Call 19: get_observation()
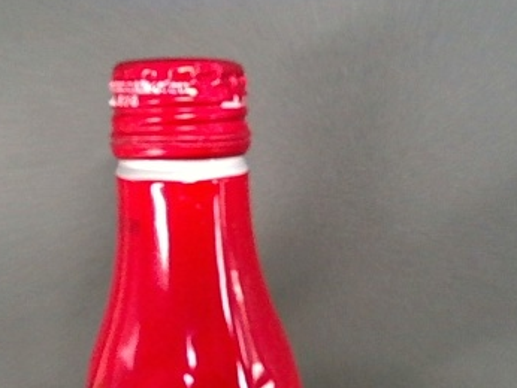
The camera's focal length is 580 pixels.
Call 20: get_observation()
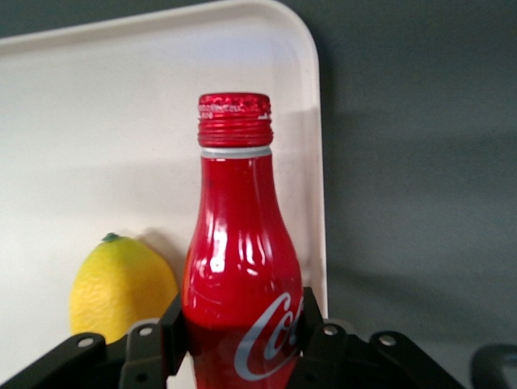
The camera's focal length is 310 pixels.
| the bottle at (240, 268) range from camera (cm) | 11 |
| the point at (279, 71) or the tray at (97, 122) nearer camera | point at (279, 71) |
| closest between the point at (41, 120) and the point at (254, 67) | point at (254, 67) |
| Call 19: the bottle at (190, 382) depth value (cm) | 11 |
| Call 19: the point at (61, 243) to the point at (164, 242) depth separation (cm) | 8 |
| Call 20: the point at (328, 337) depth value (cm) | 10 |
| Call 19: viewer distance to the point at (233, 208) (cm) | 12 |
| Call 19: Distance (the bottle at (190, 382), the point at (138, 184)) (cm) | 4 |
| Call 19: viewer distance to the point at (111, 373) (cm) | 11 |
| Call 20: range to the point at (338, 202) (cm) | 17 |
